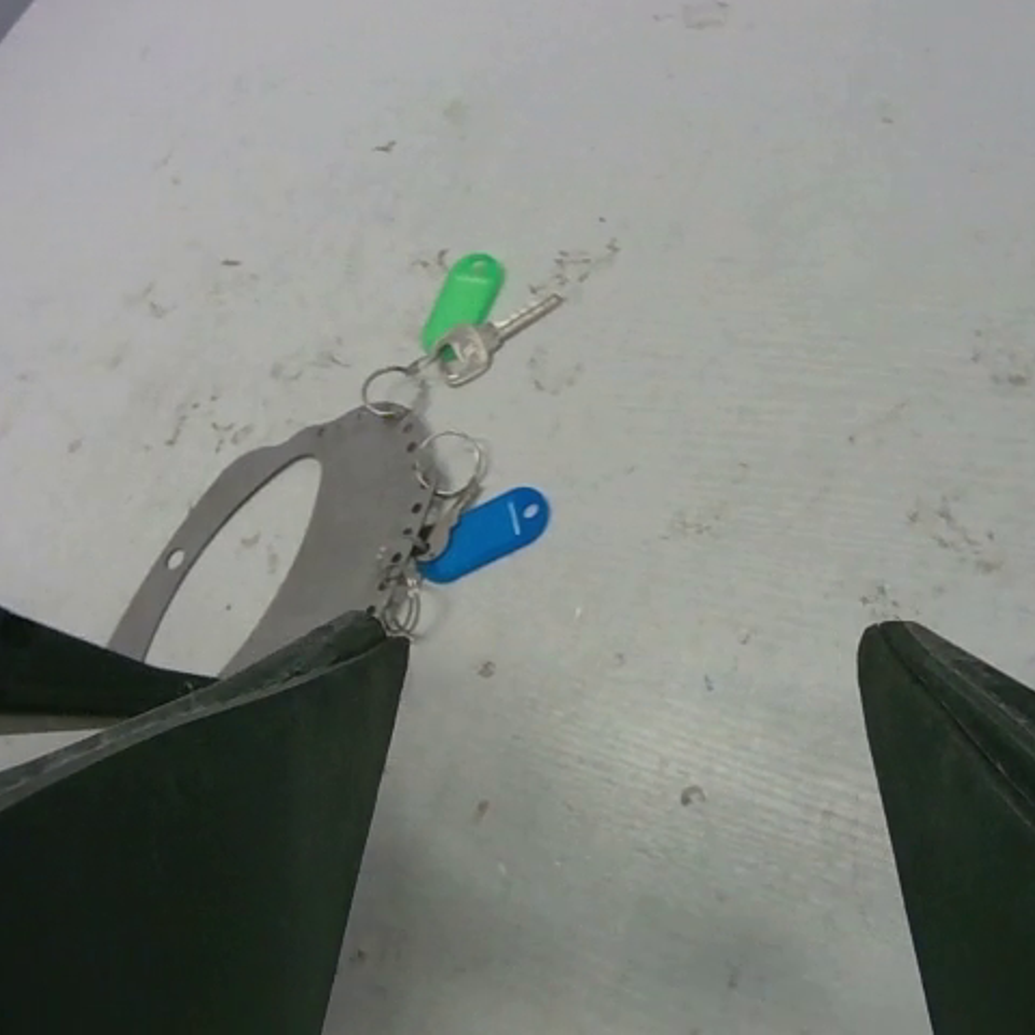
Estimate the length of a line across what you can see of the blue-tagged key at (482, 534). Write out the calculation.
Physical size ≈ 4.8 cm
Edges: (418, 566), (546, 504)
Size in pixels = √((546 − 418)² + (566 − 504)²) = 142 px
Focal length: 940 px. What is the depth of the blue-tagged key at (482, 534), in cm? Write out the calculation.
Depth = focal length × physical size ÷ size in pixels = 940 × 4.8 ÷ 142 = 31.8 cm
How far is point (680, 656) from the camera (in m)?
0.268
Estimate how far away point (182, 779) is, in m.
0.083
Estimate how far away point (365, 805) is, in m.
0.134
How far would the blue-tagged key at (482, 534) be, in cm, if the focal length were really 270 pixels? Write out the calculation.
Depth = focal length × physical size ÷ size in pixels = 270 × 4.8 ÷ 142 = 9.1 cm
